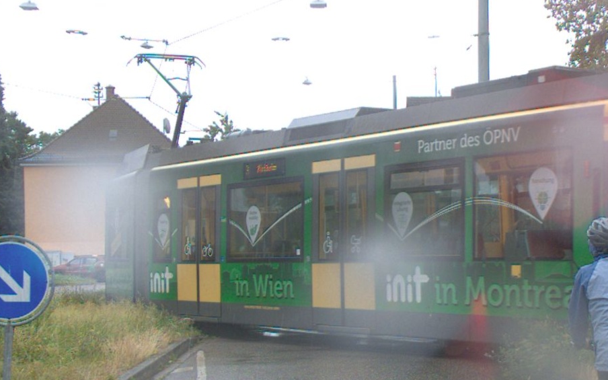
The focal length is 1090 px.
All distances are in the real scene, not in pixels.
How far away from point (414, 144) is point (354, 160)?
1.34m

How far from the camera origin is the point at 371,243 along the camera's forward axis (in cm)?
1526

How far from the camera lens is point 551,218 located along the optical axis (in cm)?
995

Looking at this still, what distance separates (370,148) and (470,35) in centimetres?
1170

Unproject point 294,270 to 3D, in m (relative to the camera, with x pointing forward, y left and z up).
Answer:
(16.90, 0.15, -1.19)

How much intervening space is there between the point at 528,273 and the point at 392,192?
9.29 ft

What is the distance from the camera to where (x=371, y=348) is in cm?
1568

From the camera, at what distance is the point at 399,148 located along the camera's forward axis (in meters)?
14.9

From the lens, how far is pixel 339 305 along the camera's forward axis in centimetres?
1581

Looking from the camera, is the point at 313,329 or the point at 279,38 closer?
the point at 313,329

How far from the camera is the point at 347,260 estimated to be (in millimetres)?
15776

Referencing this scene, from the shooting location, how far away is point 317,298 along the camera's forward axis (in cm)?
1638

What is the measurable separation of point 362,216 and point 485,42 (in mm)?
12009

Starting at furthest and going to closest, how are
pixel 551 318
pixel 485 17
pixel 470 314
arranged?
1. pixel 485 17
2. pixel 470 314
3. pixel 551 318

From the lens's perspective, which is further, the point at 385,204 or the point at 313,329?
the point at 313,329

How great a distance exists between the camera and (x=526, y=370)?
11797 millimetres

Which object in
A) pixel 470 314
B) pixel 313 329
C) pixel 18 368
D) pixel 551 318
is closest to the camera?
pixel 18 368

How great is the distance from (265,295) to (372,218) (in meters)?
3.08

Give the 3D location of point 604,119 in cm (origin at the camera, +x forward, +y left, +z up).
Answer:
(1210, -339, 76)

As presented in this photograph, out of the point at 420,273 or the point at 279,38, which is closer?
the point at 420,273

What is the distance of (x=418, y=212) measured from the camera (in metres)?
16.0

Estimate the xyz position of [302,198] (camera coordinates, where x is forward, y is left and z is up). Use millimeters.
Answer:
(16738, 10, -123)

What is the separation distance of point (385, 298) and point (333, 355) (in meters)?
1.06
